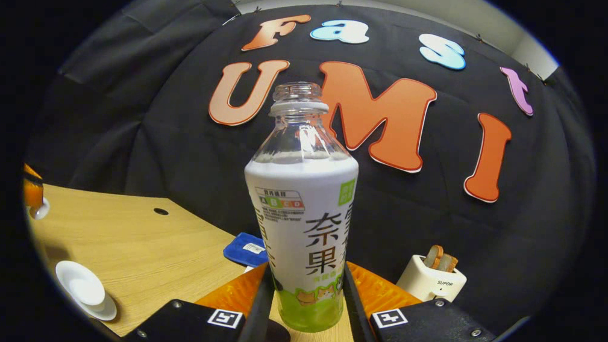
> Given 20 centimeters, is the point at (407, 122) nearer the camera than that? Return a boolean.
false
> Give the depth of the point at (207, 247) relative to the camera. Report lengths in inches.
Approximately 16.5 inches.
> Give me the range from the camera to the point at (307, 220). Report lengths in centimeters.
Roughly 8.3 centimeters from the viewpoint.
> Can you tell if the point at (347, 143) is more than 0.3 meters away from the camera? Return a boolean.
true
